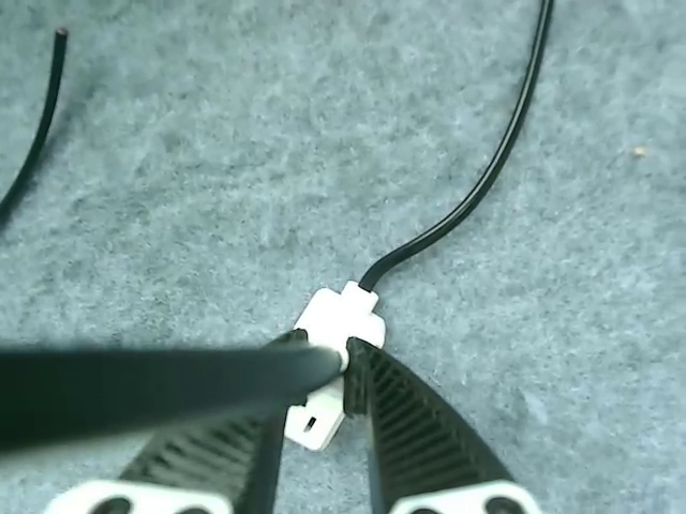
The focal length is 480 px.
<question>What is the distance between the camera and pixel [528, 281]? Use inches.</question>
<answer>6.2 inches</answer>
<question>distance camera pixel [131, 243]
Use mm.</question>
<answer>179 millimeters</answer>
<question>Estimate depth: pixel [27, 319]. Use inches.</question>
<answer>7.6 inches</answer>
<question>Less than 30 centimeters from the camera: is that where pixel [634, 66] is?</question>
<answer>yes</answer>
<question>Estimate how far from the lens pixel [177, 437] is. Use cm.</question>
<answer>8.4 centimeters</answer>
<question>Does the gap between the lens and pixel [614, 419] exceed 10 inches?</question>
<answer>no</answer>
